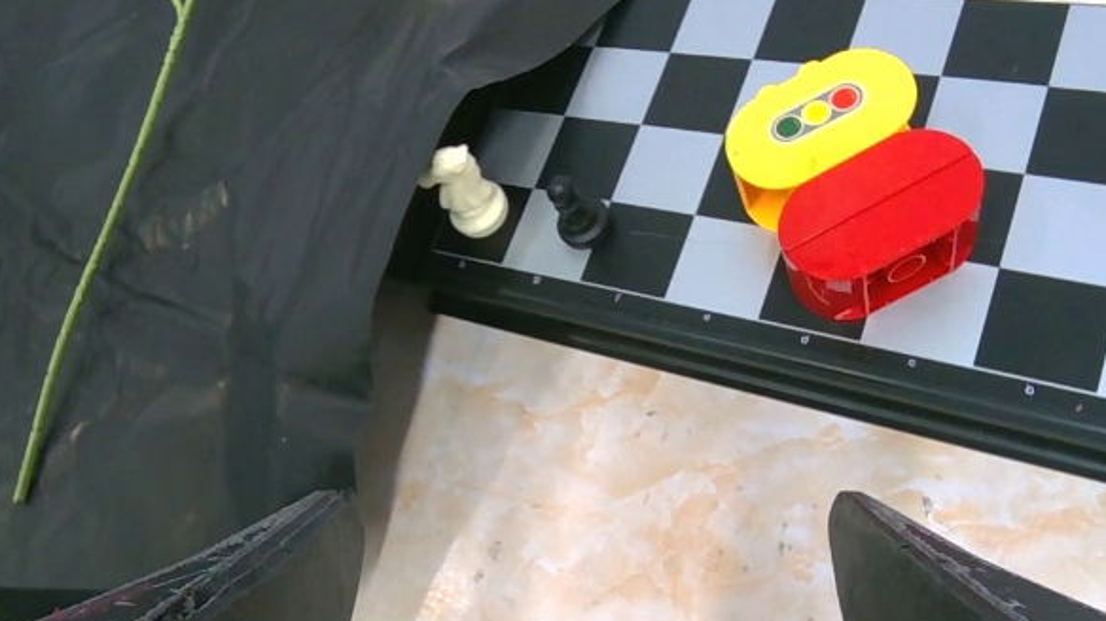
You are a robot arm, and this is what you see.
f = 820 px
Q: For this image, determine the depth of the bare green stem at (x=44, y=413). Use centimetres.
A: roughly 43.2 centimetres
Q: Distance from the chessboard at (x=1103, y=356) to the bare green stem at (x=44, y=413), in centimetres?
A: roughly 48.8 centimetres
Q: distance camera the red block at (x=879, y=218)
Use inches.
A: roughly 9.9 inches
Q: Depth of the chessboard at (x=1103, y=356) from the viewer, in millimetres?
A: roughly 248 millimetres
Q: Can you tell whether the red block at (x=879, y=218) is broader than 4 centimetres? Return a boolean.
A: true
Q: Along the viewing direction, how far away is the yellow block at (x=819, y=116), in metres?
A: roughly 0.267 metres
